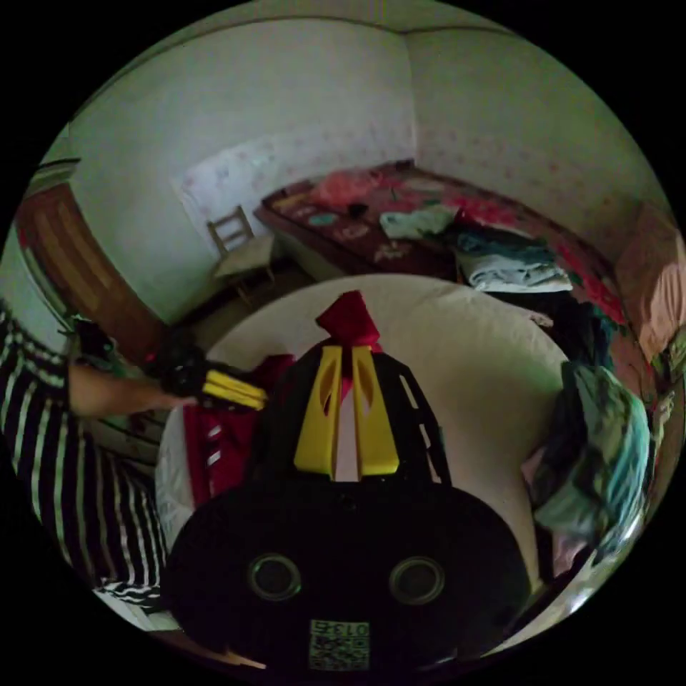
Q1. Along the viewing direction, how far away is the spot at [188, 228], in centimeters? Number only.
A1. 105.7

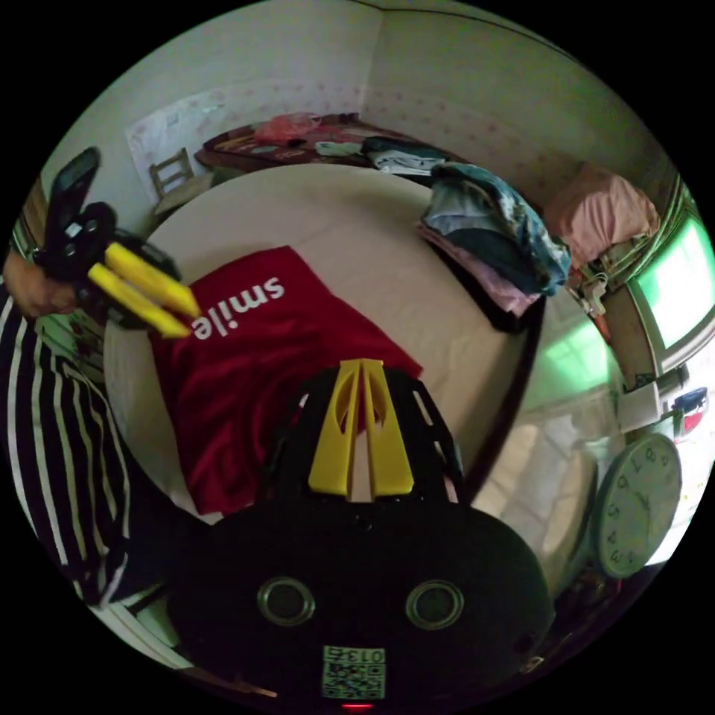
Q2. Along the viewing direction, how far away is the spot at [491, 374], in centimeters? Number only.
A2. 28.4

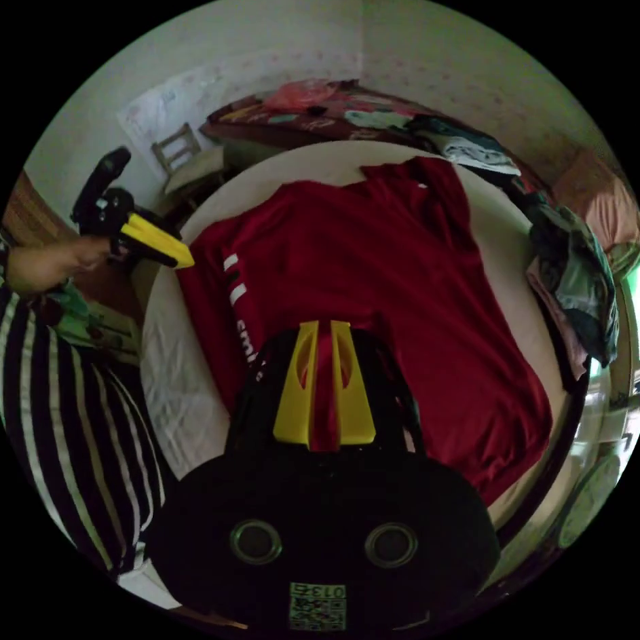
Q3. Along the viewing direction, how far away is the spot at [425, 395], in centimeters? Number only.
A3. 18.6

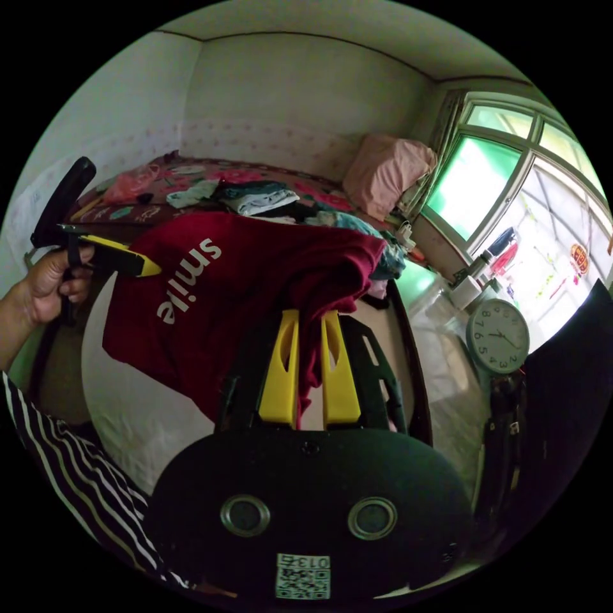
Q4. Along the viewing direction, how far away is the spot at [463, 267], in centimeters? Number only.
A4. 82.4

